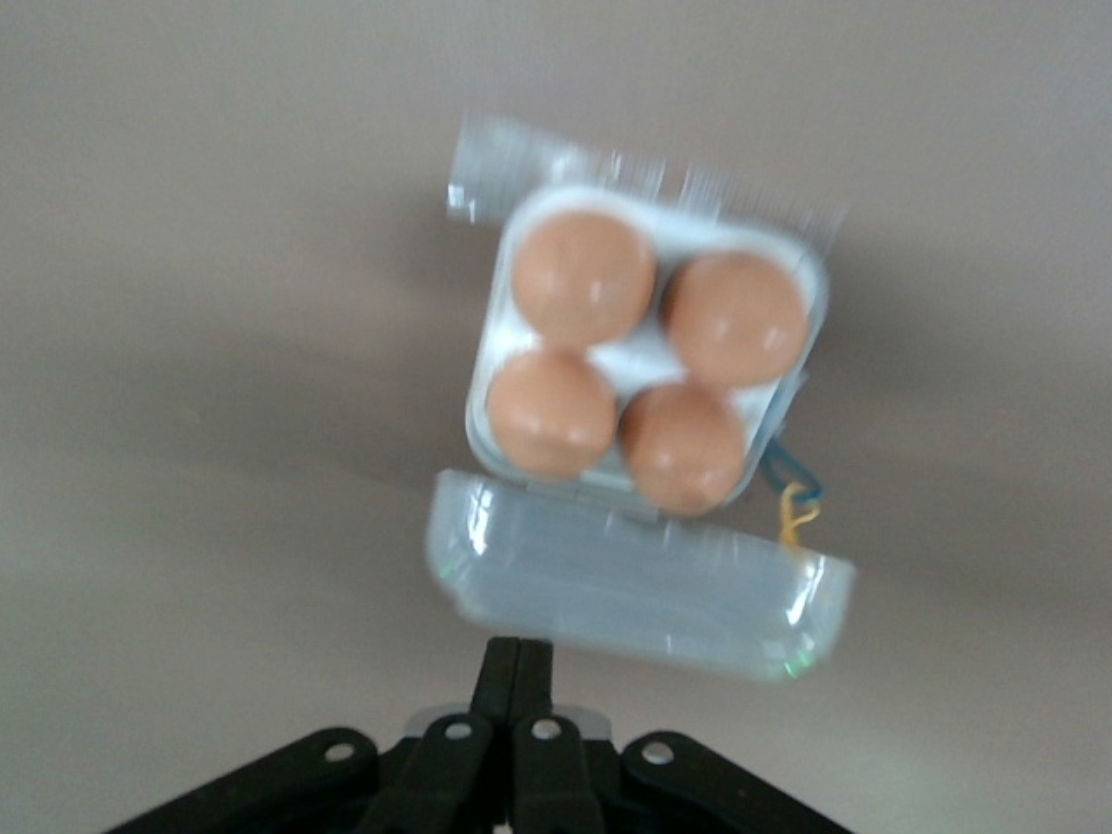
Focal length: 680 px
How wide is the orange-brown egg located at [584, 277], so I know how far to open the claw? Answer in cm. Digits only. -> 4.6
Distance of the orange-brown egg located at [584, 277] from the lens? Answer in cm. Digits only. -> 20.6
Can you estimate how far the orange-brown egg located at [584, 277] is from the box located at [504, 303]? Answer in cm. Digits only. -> 3.4
